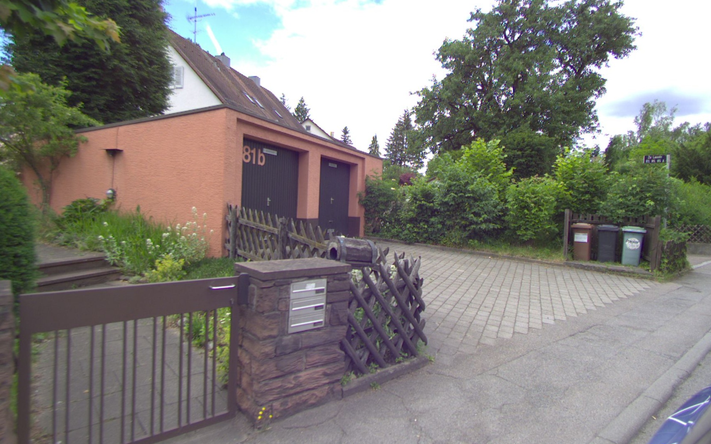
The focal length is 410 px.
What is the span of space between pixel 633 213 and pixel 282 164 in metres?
8.72

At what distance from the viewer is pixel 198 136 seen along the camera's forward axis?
23.2 feet

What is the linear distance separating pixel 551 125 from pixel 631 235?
8732mm

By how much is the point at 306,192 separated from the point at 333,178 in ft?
6.16

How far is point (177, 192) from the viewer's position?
23.9 ft

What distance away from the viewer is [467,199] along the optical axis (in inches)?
435

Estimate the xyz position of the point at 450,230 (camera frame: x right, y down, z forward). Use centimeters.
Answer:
(266, 22, 1149)

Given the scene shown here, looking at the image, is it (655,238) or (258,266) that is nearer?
(258,266)

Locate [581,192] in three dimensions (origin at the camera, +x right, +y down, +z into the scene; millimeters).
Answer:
(6032, -768, 11027)

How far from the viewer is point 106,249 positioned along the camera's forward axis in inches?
263

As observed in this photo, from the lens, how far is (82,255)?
6459mm

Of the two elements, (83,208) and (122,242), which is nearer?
(122,242)

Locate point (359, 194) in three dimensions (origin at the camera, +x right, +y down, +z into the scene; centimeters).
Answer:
(13, -80, 1237)

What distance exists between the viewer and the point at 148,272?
6396 millimetres

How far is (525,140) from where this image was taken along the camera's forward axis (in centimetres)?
1633

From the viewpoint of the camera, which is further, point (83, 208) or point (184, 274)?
point (83, 208)

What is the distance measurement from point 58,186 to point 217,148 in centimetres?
442

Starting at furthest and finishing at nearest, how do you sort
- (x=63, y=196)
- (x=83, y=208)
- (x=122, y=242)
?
(x=63, y=196) > (x=83, y=208) > (x=122, y=242)

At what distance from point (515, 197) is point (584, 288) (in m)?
4.00

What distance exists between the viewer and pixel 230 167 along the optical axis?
275 inches

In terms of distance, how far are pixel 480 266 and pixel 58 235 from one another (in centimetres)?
826

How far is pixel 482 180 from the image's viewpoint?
35.8 feet

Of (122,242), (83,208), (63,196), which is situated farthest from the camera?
(63,196)
